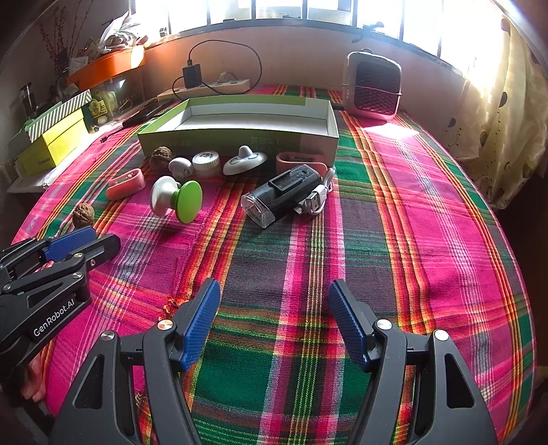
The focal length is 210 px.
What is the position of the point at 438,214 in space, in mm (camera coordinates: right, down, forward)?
(171, -16, 168)

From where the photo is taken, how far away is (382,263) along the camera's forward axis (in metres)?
0.135

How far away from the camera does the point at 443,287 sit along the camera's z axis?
0.382 feet

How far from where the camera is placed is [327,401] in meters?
0.079

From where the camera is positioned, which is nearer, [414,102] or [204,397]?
[204,397]

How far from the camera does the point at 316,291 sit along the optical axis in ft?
0.405

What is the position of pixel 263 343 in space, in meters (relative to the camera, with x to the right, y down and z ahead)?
(-0.005, 0.062, 0.103)

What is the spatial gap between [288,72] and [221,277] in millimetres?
596

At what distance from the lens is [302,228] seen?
0.156 meters

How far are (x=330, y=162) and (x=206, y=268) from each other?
0.517ft

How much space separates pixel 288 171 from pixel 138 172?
154 mm

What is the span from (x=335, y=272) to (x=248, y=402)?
0.312 ft

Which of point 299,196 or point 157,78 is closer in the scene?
point 299,196

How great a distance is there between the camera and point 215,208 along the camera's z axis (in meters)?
0.170

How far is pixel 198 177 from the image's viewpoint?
0.635 feet

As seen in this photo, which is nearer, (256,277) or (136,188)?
(256,277)

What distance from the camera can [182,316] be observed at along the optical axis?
7.9 cm
